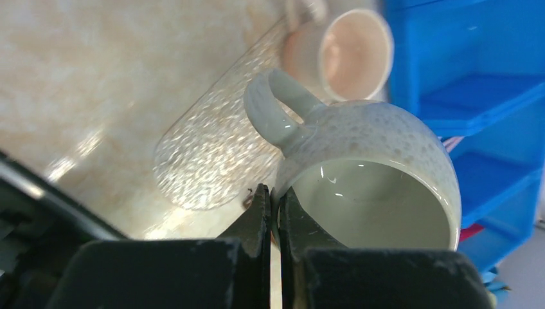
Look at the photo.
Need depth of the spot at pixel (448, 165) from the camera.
Its depth is about 12.0 cm.
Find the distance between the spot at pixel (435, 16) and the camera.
I'd say 41.4 cm.
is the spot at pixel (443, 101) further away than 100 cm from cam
No
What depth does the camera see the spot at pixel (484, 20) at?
Approximately 43.7 cm.
